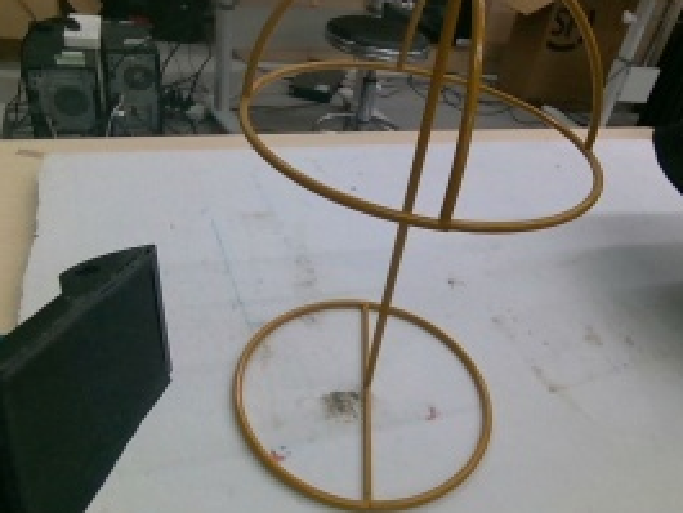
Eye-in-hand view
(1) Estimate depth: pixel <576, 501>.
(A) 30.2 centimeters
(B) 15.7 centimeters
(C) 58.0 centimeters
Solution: (A) 30.2 centimeters
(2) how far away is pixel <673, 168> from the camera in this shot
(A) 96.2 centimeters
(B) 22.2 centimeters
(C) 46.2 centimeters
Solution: (C) 46.2 centimeters
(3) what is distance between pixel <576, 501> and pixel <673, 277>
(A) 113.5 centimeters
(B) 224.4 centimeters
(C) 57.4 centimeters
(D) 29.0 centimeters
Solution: (D) 29.0 centimeters
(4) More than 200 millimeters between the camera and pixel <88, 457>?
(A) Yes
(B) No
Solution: (B) No
